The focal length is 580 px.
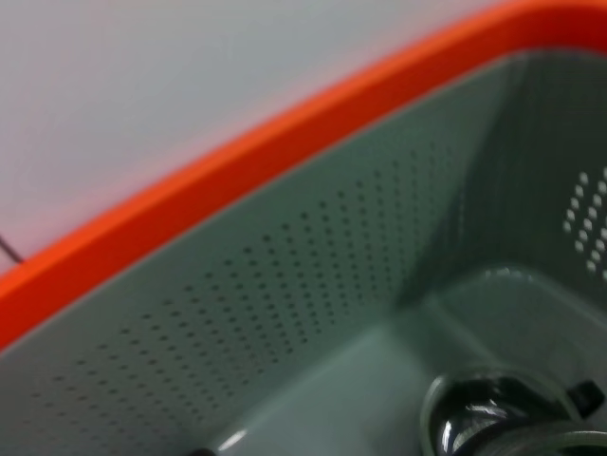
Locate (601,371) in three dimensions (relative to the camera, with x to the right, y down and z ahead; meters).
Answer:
(0.170, 0.078, 0.327)

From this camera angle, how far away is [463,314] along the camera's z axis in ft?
1.194

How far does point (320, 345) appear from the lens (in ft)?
1.135

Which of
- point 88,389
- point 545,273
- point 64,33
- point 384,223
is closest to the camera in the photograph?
point 64,33

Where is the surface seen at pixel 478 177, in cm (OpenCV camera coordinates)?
(9.7, -3.0, 31.2)

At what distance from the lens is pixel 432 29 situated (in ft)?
0.803

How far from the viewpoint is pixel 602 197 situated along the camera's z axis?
0.967ft

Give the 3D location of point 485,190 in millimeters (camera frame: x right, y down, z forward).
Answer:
(104, -23, 322)

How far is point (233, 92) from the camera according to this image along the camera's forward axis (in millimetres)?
211

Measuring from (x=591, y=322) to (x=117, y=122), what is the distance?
0.292 m

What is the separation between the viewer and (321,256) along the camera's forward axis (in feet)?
0.942

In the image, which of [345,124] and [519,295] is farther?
[519,295]

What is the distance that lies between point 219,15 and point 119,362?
15.1 cm

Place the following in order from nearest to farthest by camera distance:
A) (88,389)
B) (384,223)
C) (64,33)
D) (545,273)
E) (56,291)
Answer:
(64,33) → (56,291) → (88,389) → (384,223) → (545,273)

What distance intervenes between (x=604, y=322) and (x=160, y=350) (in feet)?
0.834

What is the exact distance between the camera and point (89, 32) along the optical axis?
17.0cm

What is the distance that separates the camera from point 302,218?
0.853ft

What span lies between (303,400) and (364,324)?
5.9cm

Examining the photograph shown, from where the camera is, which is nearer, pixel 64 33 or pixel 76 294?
pixel 64 33

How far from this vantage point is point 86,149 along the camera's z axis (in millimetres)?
194

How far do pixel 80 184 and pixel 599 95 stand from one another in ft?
0.727

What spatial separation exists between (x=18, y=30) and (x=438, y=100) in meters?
0.170

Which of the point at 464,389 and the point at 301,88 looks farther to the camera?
the point at 464,389
